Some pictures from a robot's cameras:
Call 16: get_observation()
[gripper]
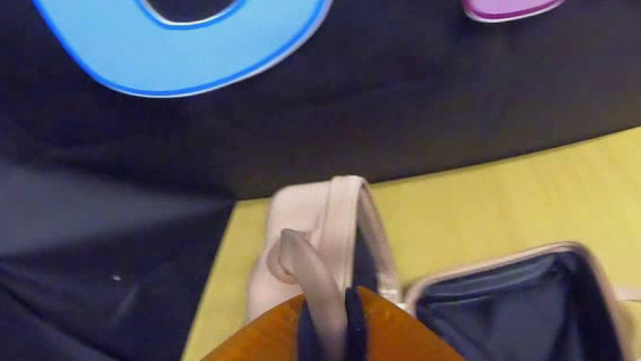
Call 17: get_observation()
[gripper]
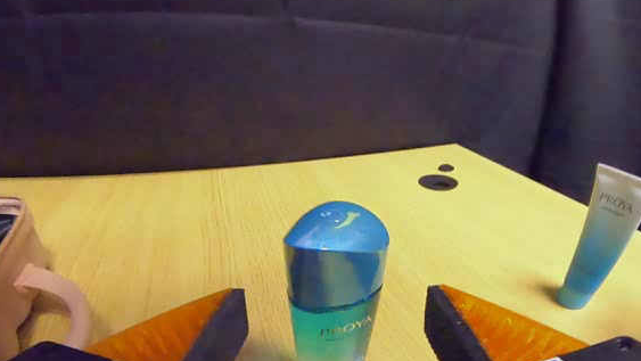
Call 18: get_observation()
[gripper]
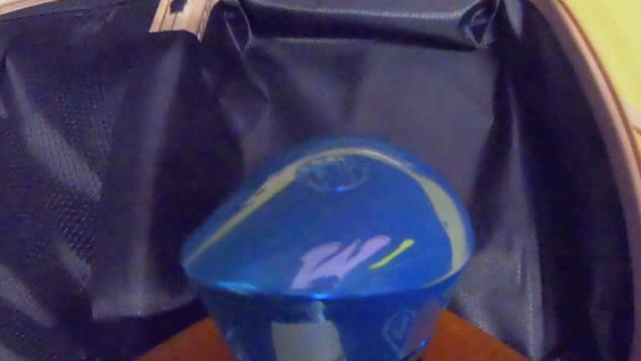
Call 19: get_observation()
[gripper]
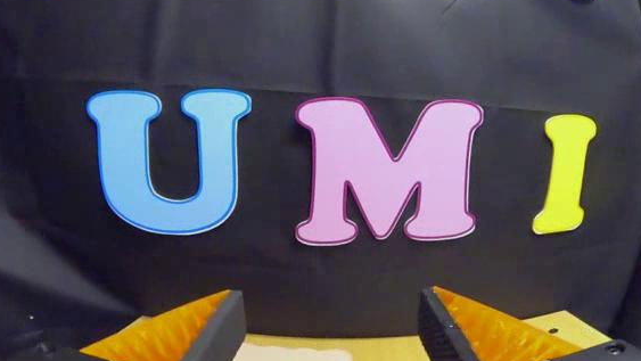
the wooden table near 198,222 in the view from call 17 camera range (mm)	385
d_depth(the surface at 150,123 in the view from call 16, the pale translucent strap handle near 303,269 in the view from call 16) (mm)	314
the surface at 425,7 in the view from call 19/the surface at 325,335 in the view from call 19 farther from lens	surface at 325,335 in the view from call 19
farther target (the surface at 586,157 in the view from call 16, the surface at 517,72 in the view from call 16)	surface at 586,157 in the view from call 16
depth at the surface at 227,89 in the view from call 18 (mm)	211
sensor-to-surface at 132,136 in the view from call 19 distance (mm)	614
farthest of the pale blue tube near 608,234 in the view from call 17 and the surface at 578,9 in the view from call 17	surface at 578,9 in the view from call 17
